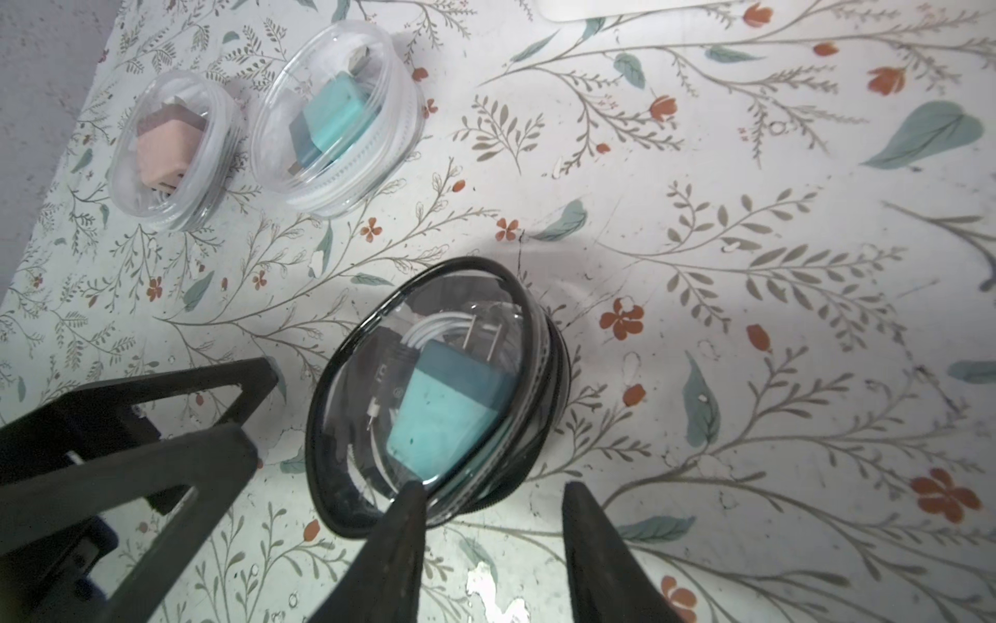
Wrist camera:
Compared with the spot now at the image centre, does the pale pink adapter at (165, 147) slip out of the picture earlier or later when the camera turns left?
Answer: later
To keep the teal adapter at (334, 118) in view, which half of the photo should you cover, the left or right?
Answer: right
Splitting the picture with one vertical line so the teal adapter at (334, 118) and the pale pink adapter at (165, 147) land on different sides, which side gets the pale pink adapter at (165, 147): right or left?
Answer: left
